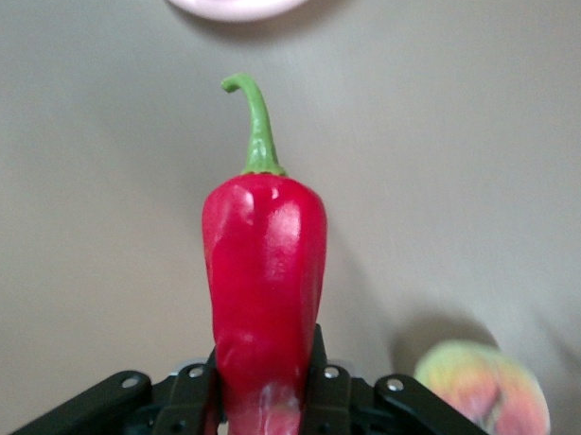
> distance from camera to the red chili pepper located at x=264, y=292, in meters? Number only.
0.105
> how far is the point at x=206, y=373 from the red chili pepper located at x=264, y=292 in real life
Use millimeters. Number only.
37
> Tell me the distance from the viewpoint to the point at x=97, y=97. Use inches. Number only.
12.4
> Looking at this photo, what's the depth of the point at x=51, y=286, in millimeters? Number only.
330
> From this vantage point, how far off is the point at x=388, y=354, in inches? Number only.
11.1
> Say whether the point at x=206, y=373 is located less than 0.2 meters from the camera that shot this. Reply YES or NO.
YES.
